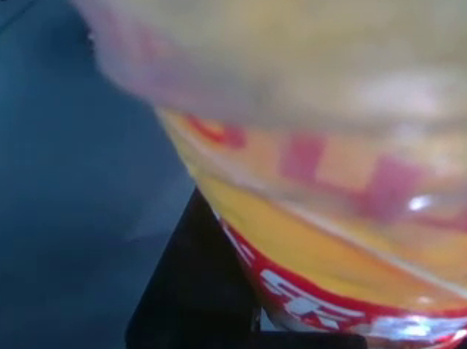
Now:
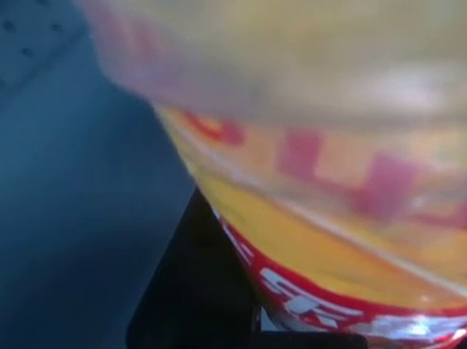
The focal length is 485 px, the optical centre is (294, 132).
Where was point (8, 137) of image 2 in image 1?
out of view
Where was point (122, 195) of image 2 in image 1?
[77, 164]
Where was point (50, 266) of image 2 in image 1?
[2, 237]
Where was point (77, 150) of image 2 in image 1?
[29, 120]
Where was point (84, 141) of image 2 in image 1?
[37, 111]
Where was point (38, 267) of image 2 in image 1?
out of view
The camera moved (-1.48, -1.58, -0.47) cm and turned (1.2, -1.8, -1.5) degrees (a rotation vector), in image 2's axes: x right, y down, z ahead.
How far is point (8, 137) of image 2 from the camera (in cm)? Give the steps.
Match in image 1: out of view, so can't triangulate
Estimated depth ≈ 28.8 cm
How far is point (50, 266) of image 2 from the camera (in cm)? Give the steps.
Match in image 1: (2, 237)
Lens distortion: small
Corrected for the turn = (2, 237) rotated by (-1.2, 1.8, 1.5) degrees = (18, 238)
Parallax in x = 18 - 50 = -32 px
Pixels from centre = 18 - 294 = -276 px
Depth = (focal length · move right - pixels from centre · move ahead) / parallax = (485 · (-1.48) - (-276) · (-0.47)) / (-32) = (-717.8 - 129.72) / (-32) = -847.52 / (-32) = 26.5 cm
